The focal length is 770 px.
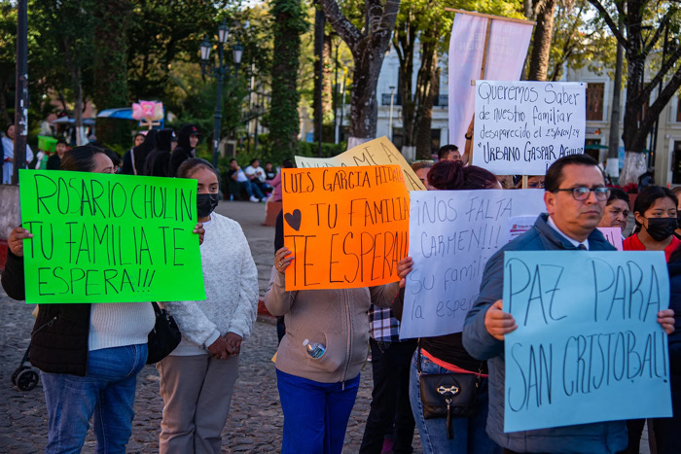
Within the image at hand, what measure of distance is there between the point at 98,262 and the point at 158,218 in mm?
346

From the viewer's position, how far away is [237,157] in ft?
93.0

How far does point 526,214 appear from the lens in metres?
3.61

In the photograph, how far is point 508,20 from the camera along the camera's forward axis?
624 centimetres

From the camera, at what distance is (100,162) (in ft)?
11.7

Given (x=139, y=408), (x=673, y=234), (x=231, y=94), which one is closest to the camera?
(x=673, y=234)

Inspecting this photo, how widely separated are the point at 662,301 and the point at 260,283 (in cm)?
807

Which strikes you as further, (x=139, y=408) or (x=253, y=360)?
(x=253, y=360)

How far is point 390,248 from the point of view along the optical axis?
368cm

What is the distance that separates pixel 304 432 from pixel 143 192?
136 cm

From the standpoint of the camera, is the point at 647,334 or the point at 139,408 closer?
the point at 647,334

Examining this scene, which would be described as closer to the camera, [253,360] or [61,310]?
[61,310]

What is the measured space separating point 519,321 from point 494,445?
1.01m

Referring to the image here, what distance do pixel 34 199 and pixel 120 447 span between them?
4.03 feet

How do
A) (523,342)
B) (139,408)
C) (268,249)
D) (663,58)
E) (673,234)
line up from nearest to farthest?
(523,342) < (673,234) < (139,408) < (268,249) < (663,58)

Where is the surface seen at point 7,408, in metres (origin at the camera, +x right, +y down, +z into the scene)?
(-2.34, 1.28, 5.39)

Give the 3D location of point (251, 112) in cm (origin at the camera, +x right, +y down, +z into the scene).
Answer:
(-392, -506, 3388)

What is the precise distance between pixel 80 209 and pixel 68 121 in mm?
39626

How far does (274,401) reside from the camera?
19.2 feet

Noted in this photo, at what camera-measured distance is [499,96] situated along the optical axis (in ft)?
15.7

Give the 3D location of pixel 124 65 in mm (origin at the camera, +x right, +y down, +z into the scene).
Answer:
(-7739, -5774, 27484)

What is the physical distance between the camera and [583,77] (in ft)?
171

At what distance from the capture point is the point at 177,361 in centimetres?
391
